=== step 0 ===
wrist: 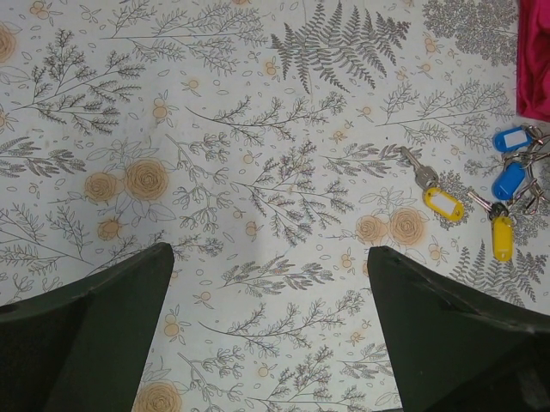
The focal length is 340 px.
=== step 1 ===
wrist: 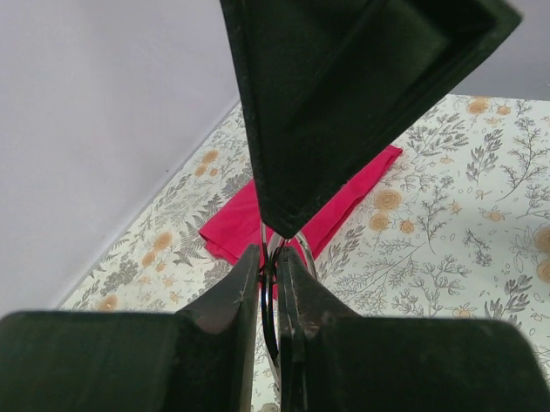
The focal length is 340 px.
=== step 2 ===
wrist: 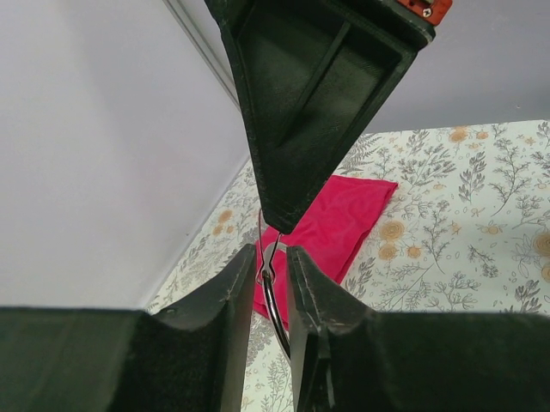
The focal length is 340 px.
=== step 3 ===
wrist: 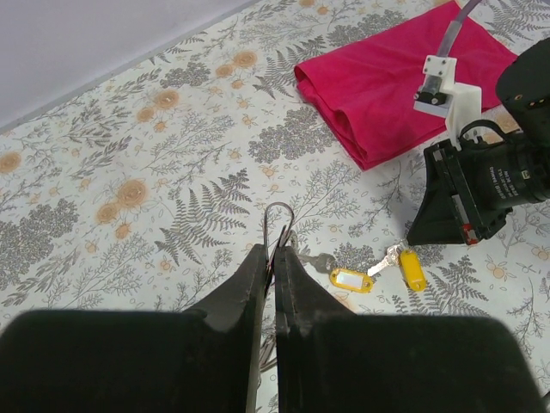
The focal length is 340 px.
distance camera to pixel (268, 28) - 23.0 in
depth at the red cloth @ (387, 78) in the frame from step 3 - 19.1 in
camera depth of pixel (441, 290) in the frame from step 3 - 14.8 in
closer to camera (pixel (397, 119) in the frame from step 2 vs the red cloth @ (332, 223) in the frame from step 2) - the red cloth @ (332, 223) in the frame from step 2
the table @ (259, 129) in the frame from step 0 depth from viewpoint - 12.9 in
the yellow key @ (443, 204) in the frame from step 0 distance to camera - 13.7 in
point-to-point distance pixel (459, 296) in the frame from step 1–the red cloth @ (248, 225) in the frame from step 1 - 12.4 in
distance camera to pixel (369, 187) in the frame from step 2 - 23.7 in
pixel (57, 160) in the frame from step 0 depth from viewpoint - 11.7 in
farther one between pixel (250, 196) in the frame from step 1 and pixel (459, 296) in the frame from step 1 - pixel (250, 196) in the frame from step 1
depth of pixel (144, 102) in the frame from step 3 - 21.1 in
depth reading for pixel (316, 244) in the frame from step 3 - 16.2 in
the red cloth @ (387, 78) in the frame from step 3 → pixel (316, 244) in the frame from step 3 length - 10.7 in
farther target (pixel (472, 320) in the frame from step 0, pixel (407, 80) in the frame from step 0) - pixel (407, 80) in the frame from step 0
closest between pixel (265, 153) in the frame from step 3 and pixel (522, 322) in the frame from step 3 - pixel (522, 322) in the frame from step 3
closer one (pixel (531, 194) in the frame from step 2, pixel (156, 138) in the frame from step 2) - pixel (531, 194) in the frame from step 2
